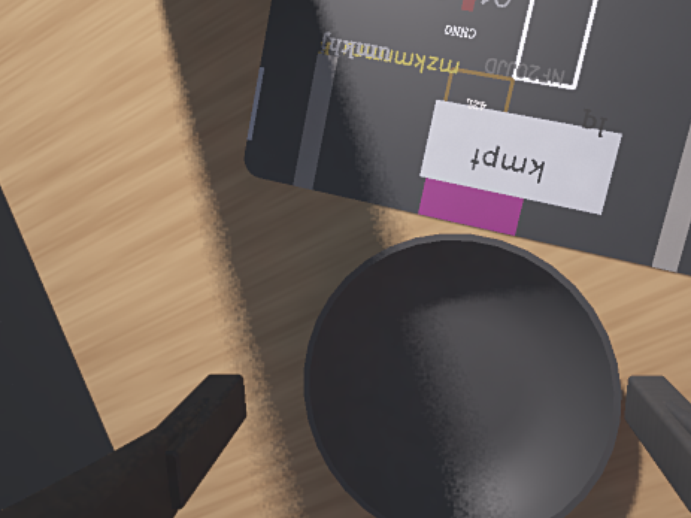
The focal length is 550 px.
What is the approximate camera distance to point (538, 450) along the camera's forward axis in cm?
24.1

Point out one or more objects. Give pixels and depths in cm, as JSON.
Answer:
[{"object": "bowl", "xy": [461, 390], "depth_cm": 25.6}]

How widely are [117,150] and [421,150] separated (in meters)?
0.167

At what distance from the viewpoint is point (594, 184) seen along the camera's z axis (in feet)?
0.769

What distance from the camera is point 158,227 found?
1.027 ft

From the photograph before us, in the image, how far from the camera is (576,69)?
0.235 metres

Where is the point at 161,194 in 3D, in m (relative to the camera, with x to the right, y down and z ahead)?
(-0.095, -0.033, 0.311)

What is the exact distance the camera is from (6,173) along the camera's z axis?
0.345 m

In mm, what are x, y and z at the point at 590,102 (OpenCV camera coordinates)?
(109, -69, 234)

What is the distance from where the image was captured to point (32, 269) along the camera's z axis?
1.181 meters

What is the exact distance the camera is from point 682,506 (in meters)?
0.227

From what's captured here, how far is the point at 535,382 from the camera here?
244mm
